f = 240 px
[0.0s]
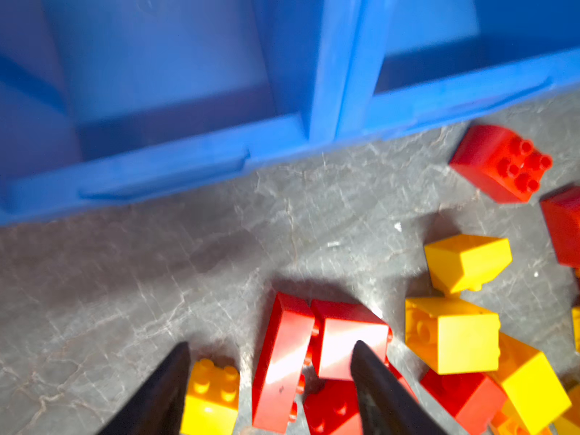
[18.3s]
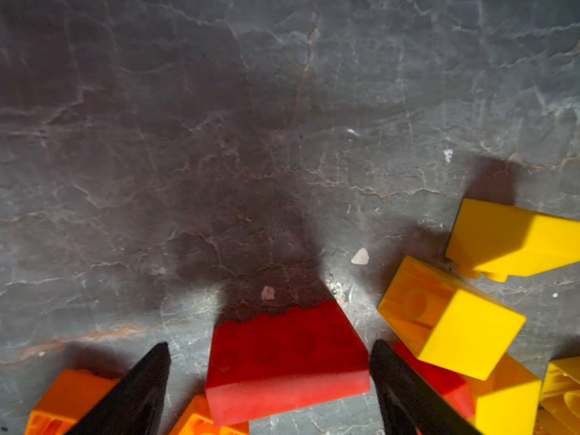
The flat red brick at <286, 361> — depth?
3.7in.
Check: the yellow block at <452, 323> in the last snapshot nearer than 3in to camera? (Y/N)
N.
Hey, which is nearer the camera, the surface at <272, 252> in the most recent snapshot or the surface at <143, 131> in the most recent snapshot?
The surface at <143, 131> in the most recent snapshot.
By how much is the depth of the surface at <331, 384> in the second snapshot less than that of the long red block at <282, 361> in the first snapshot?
1.8in.
